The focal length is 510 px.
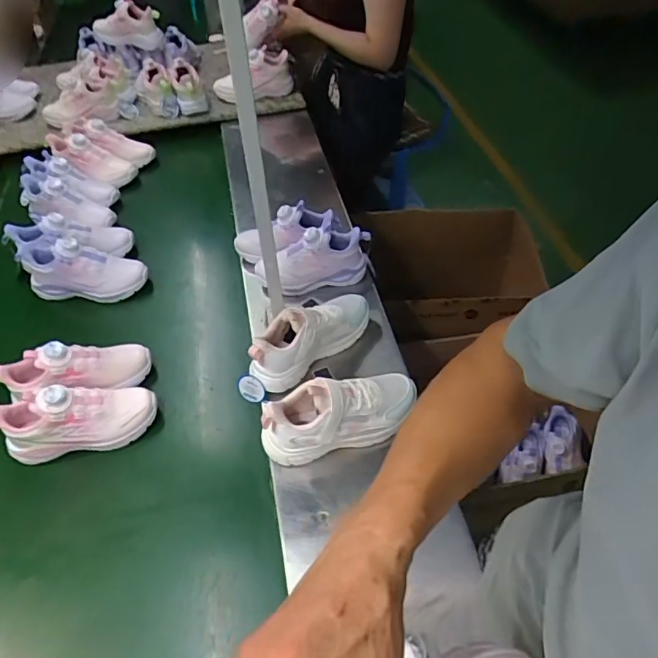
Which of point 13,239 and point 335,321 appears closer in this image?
point 335,321

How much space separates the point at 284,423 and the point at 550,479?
0.610 metres

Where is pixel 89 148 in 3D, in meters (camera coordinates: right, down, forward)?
(-0.600, -0.454, 1.279)

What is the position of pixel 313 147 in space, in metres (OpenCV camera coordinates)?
(-0.051, -0.590, 1.658)

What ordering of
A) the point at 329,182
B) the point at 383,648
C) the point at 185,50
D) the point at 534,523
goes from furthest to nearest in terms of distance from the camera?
1. the point at 185,50
2. the point at 329,182
3. the point at 534,523
4. the point at 383,648

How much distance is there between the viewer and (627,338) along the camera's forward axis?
29.7 centimetres

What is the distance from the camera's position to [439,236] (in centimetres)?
170.0

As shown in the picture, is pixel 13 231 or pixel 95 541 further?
pixel 13 231

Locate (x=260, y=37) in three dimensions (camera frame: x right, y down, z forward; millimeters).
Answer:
(-206, -879, 1539)

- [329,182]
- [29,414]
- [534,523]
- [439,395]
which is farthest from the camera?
[329,182]

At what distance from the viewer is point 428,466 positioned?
334mm

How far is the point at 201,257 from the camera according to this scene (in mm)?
1062

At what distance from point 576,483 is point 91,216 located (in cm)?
119.2

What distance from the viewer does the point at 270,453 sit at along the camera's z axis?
2.366 ft

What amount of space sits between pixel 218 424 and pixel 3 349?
18.19 inches

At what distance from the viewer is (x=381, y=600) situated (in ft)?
0.880

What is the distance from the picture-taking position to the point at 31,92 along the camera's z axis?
1.500 metres

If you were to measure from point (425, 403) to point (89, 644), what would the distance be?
1.802 ft

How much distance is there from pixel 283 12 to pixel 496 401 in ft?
4.715

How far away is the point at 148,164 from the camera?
133.2 cm

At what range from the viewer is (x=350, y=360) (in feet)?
2.889

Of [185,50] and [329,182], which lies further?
[185,50]

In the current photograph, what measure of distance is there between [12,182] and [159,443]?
993mm
